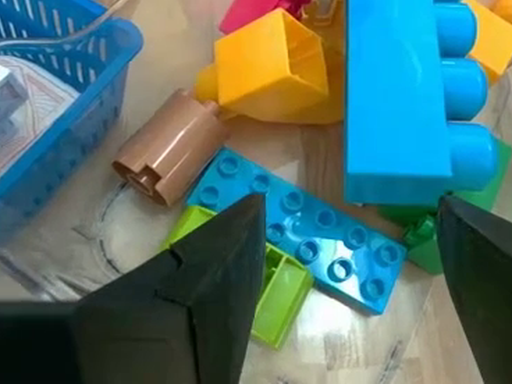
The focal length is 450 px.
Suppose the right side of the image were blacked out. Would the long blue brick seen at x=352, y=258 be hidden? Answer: yes
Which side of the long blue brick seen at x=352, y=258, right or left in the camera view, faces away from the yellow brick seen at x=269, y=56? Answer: right
